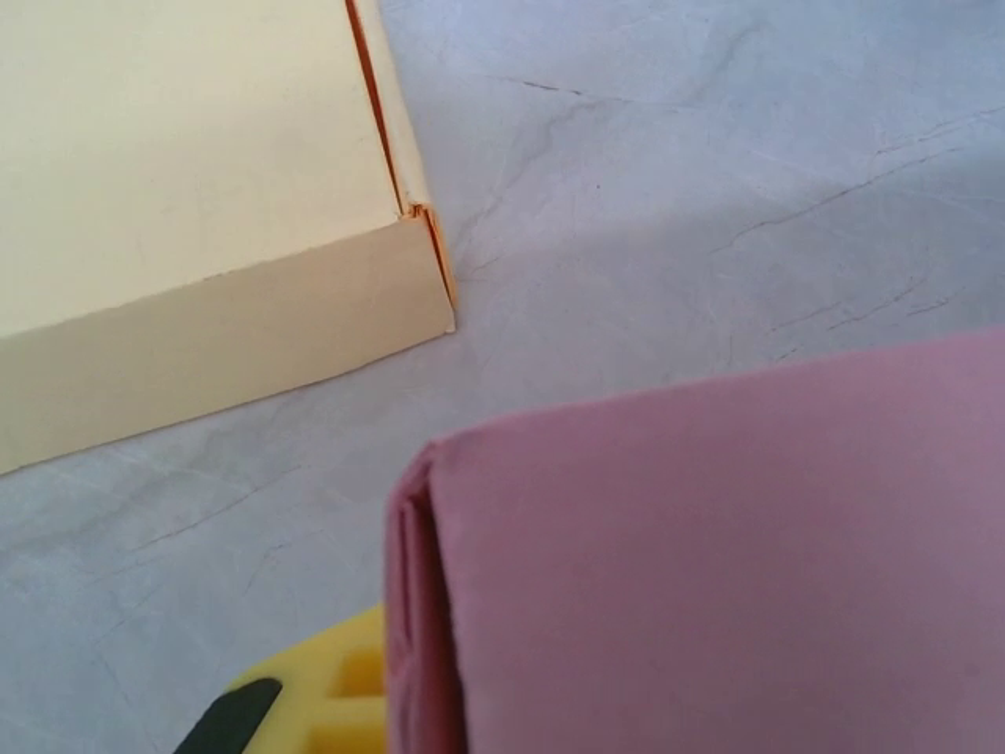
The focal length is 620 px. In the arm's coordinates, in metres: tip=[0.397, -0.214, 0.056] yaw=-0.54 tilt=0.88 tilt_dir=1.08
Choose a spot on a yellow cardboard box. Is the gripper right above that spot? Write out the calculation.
Yellow cardboard box: at (189, 173)
Going straight down, the gripper lands at: (498, 612)
Offset right in the image ~ -0.063 m
Offset up in the image ~ 0.085 m
Image right, in the arm's axes = (cos(yaw), sin(yaw)) = (cos(-0.54), sin(-0.54)) = (0.858, -0.514)
Image up, in the arm's axes = (-sin(yaw), cos(yaw)) = (0.514, 0.858)
Move = offset right * image right + offset up * image up = -0.063 * (0.858, -0.514) + 0.085 * (0.514, 0.858) = (-0.010, 0.105) m
Target = tip + move = (0.397, -0.214) + (-0.010, 0.105) = (0.387, -0.109) m
Length of the move = sqrt((-0.010)**2 + 0.105**2) = 0.105 m
Lined up (within 0.02 m)? 0.105 >= 0.02, so no
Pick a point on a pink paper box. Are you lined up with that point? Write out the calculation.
Pink paper box: at (738, 566)
Going straight down, the gripper lands at: (498, 612)
Offset right in the image ~ 0.023 m
Offset up in the image ~ 0.000 m
Image right, in the arm's axes = (cos(yaw), sin(yaw)) = (cos(-0.54), sin(-0.54)) = (0.858, -0.514)
Image up, in the arm's axes = (-sin(yaw), cos(yaw)) = (0.514, 0.858)
Move = offset right * image right + offset up * image up = 0.023 * (0.858, -0.514) + 0.000 * (0.514, 0.858) = (0.020, -0.012) m
Target = tip + move = (0.397, -0.214) + (0.020, -0.012) = (0.417, -0.226) m
Length of the move = sqrt(0.020**2 + (-0.012)**2) = 0.023 m
Lined up (within 0.02 m)? 0.023 >= 0.02, so no
